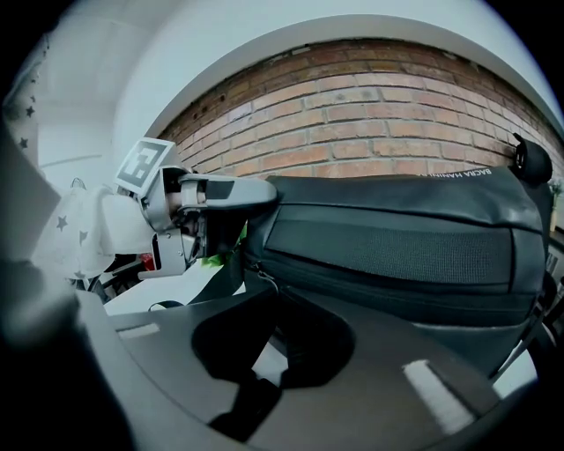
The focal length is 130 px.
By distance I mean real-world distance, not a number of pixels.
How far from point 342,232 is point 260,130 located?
0.478 m

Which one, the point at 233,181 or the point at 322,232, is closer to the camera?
the point at 322,232

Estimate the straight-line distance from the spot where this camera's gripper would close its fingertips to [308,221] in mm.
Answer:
62

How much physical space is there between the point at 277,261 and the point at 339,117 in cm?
43.5

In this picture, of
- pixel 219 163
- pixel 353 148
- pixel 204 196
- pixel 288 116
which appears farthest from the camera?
pixel 219 163

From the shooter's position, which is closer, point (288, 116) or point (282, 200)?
point (282, 200)

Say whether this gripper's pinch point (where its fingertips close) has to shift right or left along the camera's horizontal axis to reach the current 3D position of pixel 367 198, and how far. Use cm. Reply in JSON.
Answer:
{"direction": "right", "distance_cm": 7.4}

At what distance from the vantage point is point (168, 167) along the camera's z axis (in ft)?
0.318

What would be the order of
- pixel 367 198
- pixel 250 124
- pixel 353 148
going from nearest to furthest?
pixel 367 198
pixel 353 148
pixel 250 124

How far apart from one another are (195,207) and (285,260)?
0.103 m

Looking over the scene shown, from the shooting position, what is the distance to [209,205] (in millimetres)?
118

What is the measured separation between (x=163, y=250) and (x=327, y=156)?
432 mm

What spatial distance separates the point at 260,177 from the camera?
46.6cm

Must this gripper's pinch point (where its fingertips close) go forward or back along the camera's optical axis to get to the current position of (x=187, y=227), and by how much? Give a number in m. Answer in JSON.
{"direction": "forward", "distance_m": 0.039}

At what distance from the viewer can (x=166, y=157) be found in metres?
0.099

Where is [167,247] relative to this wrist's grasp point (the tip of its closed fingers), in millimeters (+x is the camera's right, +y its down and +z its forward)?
(-111, -27, 7)

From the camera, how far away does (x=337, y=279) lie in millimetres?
89

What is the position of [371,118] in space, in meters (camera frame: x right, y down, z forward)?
(0.262, -0.303, 0.281)

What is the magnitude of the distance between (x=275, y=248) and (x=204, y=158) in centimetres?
63.6

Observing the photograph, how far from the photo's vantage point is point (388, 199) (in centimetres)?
8.1

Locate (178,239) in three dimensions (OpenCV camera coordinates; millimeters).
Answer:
(-107, 17, 118)

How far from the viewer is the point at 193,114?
49.0 centimetres

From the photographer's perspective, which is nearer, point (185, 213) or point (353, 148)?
point (185, 213)

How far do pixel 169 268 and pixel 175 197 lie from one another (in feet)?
0.244

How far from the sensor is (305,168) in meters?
0.400

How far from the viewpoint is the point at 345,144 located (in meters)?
0.335

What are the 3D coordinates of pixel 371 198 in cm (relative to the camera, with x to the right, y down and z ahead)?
(6.9, -1.9, 8.9)
